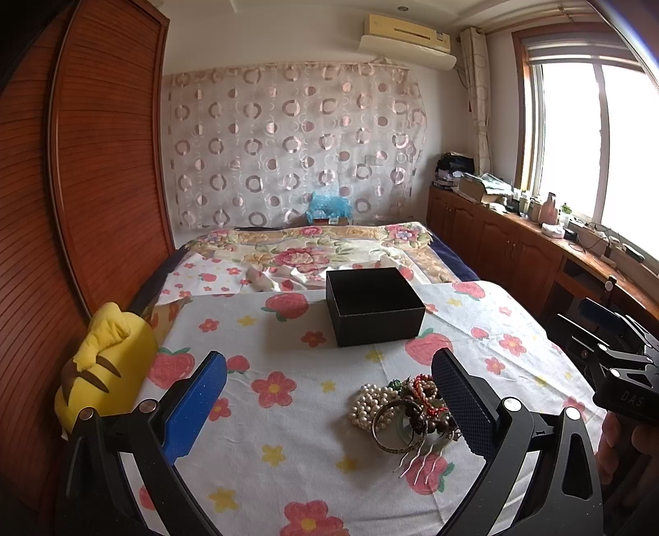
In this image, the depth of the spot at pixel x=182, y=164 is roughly 174.6 centimeters.
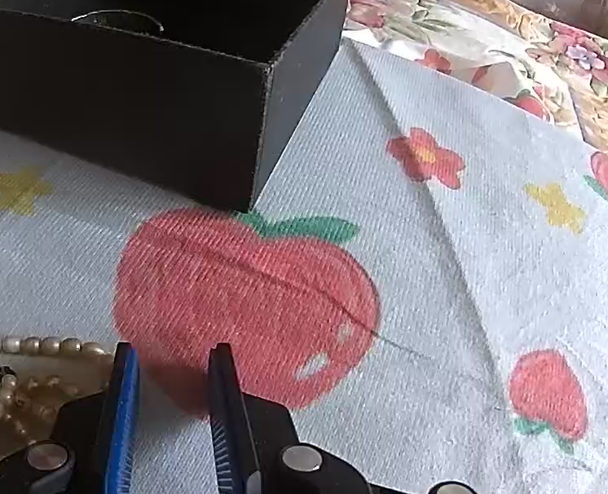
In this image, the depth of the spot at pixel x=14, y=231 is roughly 14.1 centimeters.
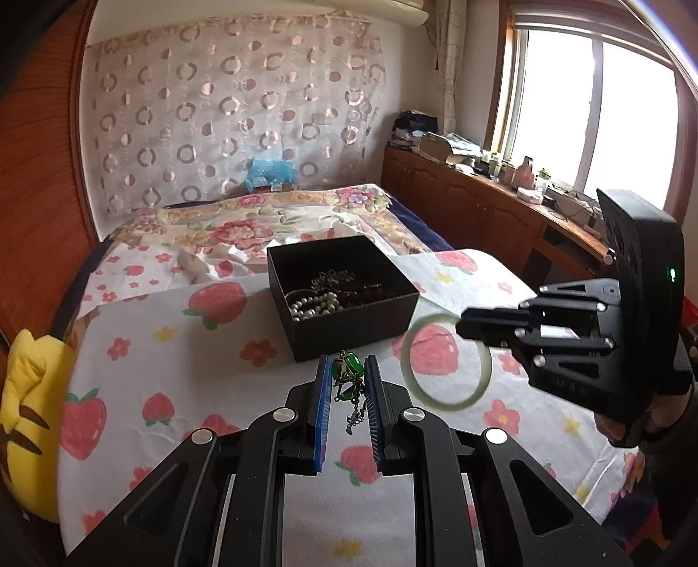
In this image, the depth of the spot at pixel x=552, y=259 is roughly 102.5 centimeters.
